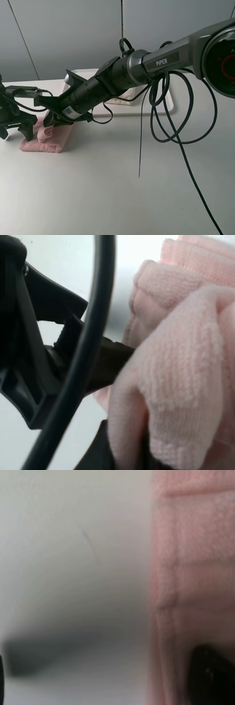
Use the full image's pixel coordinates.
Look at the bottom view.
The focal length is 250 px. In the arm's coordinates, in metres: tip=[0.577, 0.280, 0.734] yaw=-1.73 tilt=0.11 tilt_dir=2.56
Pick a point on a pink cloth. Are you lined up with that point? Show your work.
Pink cloth: pixel (197, 564)
Where the gripper would land: (93, 653)
Offset right in the picture ≈ 0.041 m
Offset up in the picture ≈ 0.046 m
Picture right, in the arm's axes = (cos(yaw), sin(yaw)) = (cos(-1.73), sin(-1.73)) = (-0.159, -0.987)
Picture up, in the arm's axes = (-sin(yaw), cos(yaw)) = (0.987, -0.159)
Move = offset right · picture right + offset up · picture up = 0.041 · (-0.159, -0.987) + 0.046 · (0.987, -0.159) = (0.039, -0.048) m
New position = tip + move = (0.577, 0.280) + (0.039, -0.048) = (0.616, 0.232) m
Distance to move = √(0.039² + (-0.048)²) = 0.062 m
Lined up (within 0.02 m)? 0.062 ≥ 0.02, so no
